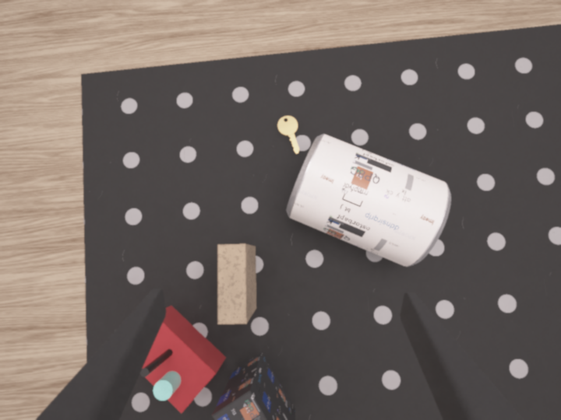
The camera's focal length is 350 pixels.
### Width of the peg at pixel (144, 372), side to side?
approximately 0.2 in

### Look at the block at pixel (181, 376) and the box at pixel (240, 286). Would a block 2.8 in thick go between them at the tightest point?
no

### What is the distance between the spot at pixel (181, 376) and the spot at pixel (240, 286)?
approximately 3.6 in

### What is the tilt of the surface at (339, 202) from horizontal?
approximately 27 degrees

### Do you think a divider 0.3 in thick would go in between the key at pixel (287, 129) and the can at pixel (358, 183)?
yes

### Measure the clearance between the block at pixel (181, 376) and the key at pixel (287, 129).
approximately 7.1 in

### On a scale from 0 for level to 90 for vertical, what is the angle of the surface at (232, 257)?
approximately 0 degrees

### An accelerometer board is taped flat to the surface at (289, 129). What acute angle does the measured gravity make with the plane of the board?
approximately 89 degrees

